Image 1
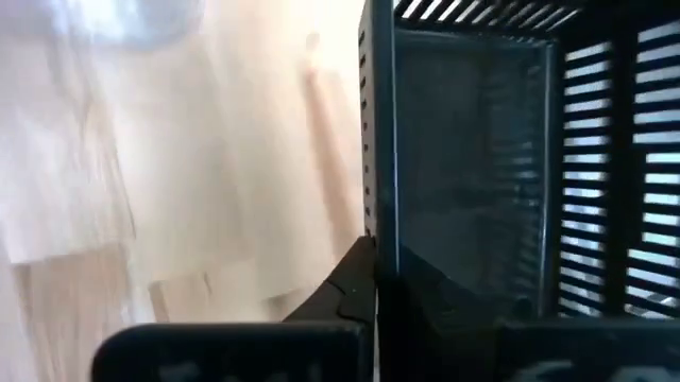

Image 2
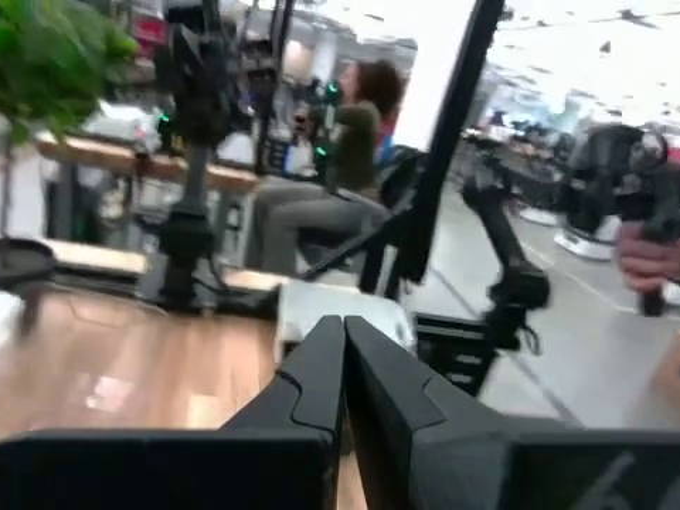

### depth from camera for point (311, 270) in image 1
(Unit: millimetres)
Its depth is about 187 mm.

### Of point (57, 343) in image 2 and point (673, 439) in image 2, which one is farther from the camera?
Point (57, 343) in image 2 is more distant.

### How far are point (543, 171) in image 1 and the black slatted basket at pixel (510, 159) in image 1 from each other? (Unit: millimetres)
21 mm or so.

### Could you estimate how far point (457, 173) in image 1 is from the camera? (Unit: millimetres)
168 mm, roughly.

